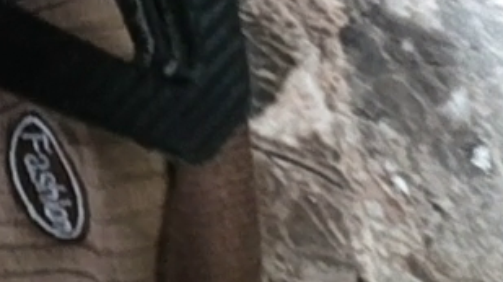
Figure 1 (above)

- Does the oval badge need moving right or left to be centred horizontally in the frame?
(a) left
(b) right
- (b) right
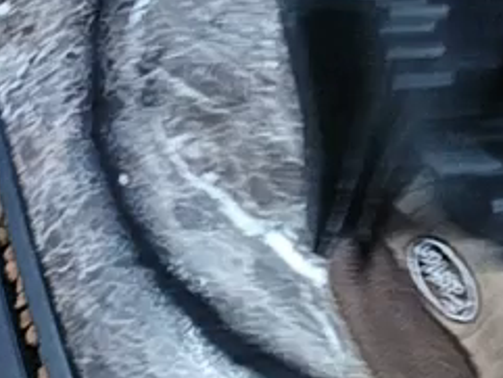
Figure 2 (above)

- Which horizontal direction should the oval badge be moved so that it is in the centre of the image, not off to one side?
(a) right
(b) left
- (b) left
